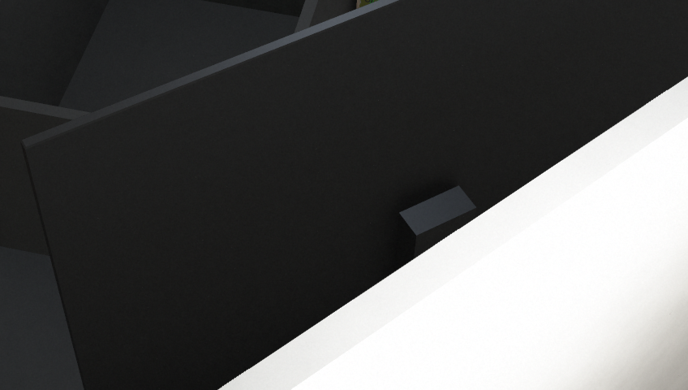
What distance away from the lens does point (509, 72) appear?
964mm

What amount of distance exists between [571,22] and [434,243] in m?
0.20

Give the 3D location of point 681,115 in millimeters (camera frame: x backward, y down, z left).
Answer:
(-693, -41, -177)

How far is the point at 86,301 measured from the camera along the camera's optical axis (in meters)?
0.89

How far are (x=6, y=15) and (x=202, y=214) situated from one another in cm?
47.1

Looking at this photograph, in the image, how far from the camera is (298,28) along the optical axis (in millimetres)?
1226

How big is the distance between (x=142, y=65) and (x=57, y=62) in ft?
0.35

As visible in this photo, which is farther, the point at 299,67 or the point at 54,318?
the point at 54,318

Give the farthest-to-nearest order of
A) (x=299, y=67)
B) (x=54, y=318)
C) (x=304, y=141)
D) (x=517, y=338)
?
(x=54, y=318) > (x=304, y=141) > (x=299, y=67) > (x=517, y=338)

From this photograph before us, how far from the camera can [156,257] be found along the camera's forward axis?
89.7 centimetres

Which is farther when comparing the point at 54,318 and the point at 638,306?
the point at 54,318

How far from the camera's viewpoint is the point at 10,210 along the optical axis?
4.201 ft

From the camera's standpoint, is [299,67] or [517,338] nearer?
[517,338]

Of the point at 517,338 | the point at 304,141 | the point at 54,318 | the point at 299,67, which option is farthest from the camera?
the point at 54,318

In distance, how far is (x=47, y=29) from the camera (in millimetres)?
1373

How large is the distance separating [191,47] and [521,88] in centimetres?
61.1

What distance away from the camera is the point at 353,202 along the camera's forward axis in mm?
978

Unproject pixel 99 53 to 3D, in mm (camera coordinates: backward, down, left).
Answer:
(-1500, -160, 277)

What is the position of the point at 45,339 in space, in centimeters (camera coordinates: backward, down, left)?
(-126.8, 13.8, 28.6)

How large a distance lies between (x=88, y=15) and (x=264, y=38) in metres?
0.20

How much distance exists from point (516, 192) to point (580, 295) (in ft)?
0.43

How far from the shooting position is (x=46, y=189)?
790 mm

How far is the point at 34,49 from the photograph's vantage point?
1.35 meters
